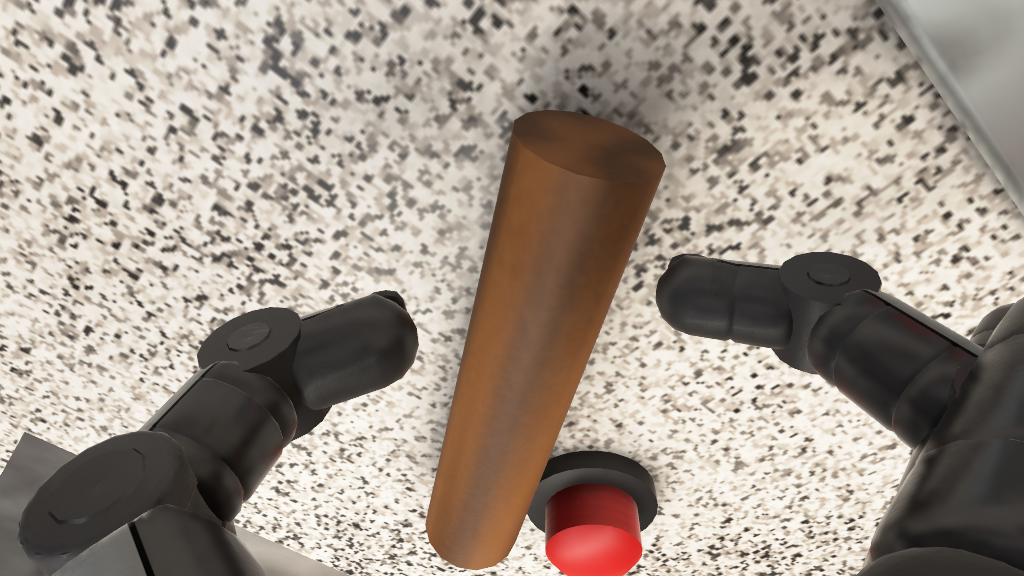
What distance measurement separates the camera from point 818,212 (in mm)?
163

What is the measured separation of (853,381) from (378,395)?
16.1 centimetres

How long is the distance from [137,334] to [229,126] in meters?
0.093

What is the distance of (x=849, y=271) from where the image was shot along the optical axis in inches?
4.07

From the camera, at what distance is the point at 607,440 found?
8.82 inches

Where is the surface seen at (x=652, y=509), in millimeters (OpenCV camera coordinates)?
(55, 87, 234)

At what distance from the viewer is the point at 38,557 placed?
78mm

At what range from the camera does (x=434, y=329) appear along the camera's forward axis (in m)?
0.196

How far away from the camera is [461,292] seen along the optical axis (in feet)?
0.610

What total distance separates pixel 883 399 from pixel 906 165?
0.093m

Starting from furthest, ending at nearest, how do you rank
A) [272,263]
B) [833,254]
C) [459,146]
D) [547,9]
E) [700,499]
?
1. [700,499]
2. [272,263]
3. [459,146]
4. [547,9]
5. [833,254]

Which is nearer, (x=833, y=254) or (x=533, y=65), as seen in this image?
(x=833, y=254)

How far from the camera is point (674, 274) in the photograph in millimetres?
114

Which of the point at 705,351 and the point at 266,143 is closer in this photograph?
the point at 266,143

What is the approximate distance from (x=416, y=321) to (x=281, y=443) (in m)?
0.090

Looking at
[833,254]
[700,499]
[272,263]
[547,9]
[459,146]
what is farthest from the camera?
[700,499]

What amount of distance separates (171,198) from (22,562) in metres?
0.263

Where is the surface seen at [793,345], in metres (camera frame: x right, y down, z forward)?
(0.050, 0.010, 0.106)

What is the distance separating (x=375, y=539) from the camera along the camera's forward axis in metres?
0.274

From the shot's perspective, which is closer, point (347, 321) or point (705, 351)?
point (347, 321)

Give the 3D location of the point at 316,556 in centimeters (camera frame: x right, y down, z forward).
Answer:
(-9.4, 12.9, 28.6)

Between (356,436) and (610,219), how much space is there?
149mm

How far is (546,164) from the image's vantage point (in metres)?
0.123
